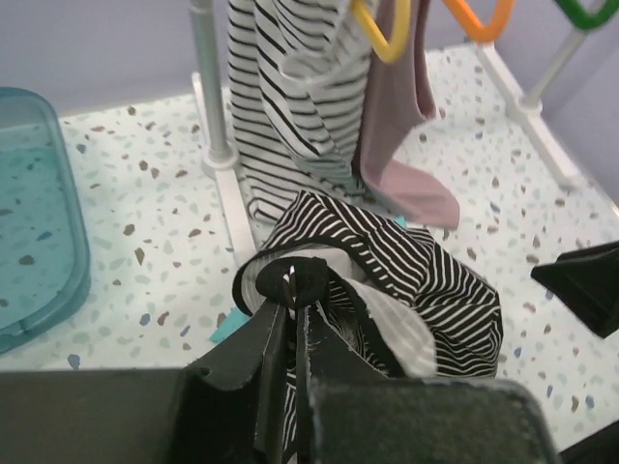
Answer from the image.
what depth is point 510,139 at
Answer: roughly 695 millimeters
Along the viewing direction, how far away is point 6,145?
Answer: roughly 571 millimeters
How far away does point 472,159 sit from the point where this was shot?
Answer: roughly 662 millimeters
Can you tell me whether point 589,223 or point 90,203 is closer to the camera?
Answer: point 90,203
